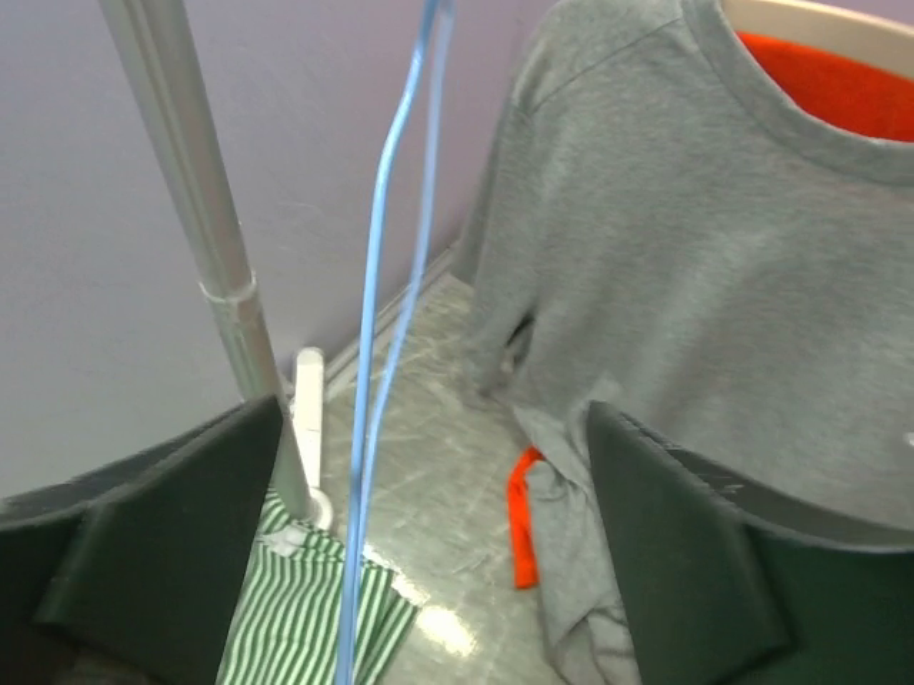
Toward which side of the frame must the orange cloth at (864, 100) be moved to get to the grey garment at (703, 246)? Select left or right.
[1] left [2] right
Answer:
1
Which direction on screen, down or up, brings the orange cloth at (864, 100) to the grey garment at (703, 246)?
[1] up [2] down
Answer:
2
